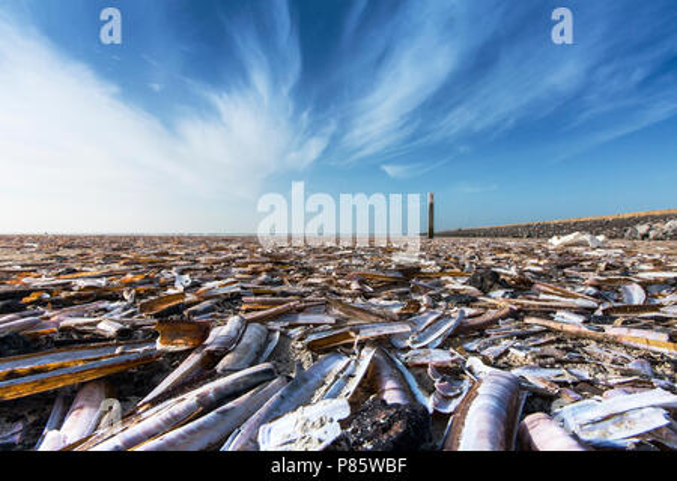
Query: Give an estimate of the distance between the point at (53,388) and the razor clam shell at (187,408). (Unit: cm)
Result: 8.1
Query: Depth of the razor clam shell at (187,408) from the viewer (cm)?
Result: 18.9
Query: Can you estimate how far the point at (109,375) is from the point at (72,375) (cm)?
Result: 1.9
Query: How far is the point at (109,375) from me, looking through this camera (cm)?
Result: 20.8
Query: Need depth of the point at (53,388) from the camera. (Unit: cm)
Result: 20.1
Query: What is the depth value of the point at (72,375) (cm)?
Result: 20.5
